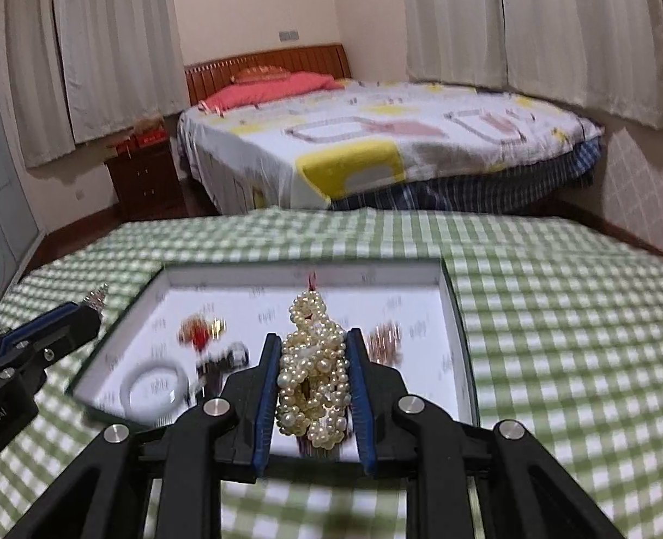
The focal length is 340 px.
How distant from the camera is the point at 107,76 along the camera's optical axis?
1648mm

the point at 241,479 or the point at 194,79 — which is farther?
the point at 194,79

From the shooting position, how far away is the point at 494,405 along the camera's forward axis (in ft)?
0.73

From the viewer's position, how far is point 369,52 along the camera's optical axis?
7.423 feet

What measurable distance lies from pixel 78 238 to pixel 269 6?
2.35 metres

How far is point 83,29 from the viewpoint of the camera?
134.8 centimetres

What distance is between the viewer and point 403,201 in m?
0.66

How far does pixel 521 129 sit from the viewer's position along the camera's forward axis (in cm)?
91.5

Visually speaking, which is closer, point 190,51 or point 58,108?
point 58,108

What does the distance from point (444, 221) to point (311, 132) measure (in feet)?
1.37

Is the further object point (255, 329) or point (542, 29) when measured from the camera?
point (542, 29)

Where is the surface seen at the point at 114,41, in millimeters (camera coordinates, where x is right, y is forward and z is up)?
(-1485, 1551, 1594)

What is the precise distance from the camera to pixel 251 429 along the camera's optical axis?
71mm

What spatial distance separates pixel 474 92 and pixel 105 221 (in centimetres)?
255.7

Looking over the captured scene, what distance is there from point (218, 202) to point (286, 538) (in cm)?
140.6

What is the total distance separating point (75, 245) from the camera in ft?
5.92

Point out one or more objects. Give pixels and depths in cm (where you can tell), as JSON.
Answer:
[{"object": "pale bangle", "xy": [154, 386]}, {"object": "bunched pearl necklace", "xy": [314, 378]}, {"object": "green checked cloth", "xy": [595, 323], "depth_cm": 26.4}]

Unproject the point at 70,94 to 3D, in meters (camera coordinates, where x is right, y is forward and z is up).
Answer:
(-1.759, 1.519, 1.190)
